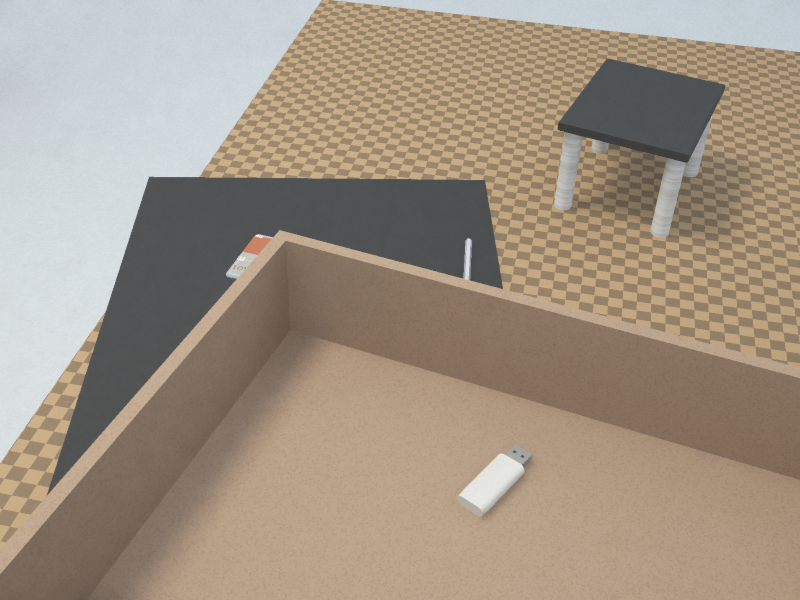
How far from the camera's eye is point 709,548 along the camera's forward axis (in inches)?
20.60

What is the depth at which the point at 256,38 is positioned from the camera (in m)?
2.40

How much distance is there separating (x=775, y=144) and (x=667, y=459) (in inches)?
16.16

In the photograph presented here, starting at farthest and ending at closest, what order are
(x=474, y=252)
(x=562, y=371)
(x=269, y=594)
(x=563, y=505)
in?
(x=474, y=252) → (x=562, y=371) → (x=563, y=505) → (x=269, y=594)

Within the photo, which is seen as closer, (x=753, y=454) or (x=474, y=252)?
(x=753, y=454)

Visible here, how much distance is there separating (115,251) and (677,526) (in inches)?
53.94

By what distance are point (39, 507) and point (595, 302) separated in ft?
1.30

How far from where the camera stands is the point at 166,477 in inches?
21.13

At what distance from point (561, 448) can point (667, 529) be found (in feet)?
0.25

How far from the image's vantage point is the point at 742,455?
56.7 cm

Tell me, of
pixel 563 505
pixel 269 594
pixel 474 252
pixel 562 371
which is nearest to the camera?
pixel 269 594

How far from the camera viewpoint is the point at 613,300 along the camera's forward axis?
2.269 feet

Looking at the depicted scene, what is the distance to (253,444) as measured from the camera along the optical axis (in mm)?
572

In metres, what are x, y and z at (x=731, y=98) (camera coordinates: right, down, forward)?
(0.310, -0.189, 0.930)

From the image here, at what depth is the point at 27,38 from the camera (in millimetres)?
2371

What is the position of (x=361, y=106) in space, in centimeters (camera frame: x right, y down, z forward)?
(-3.5, -17.5, 89.9)

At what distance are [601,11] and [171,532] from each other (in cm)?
233.1

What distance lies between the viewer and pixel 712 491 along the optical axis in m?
0.55

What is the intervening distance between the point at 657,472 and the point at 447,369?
139 millimetres

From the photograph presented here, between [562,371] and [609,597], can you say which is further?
[562,371]

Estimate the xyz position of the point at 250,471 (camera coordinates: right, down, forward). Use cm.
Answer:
(-8.4, 9.6, 55.6)

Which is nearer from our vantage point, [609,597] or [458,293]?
[609,597]

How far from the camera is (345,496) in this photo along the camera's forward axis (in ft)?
1.78
